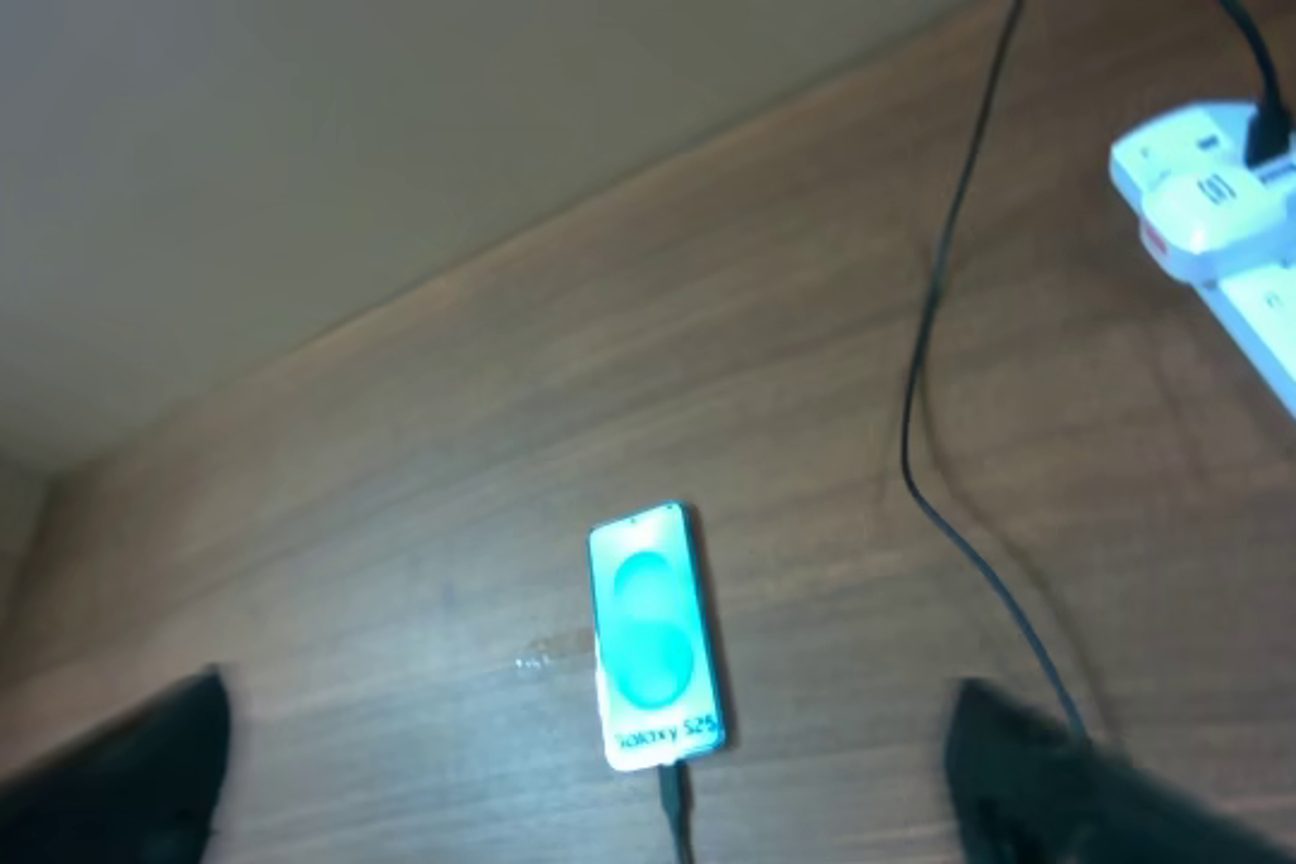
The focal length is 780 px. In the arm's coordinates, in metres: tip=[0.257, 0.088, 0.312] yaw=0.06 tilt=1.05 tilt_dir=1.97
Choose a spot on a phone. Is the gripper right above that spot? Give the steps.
Phone: at (656, 680)
Going straight down, the gripper lands at: (961, 836)
Error right in the image ≈ -0.141 m
Error up in the image ≈ 0.081 m
Image right, in the arm's axes = (cos(yaw), sin(yaw)) = (cos(0.06), sin(0.06)) = (0.998, 0.060)
Image up, in the arm's axes = (-sin(yaw), cos(yaw)) = (-0.060, 0.998)
Move = error right × image right + error up × image up = -0.141 × (0.998, 0.060) + 0.081 × (-0.060, 0.998) = (-0.146, 0.072) m
Goal = tip + move = (0.257, 0.088) + (-0.146, 0.072) = (0.111, 0.160) m
Distance to move = √((-0.146)² + 0.072²) = 0.163 m
Lined up (within 0.02 m)? 0.163 ≥ 0.02, so no
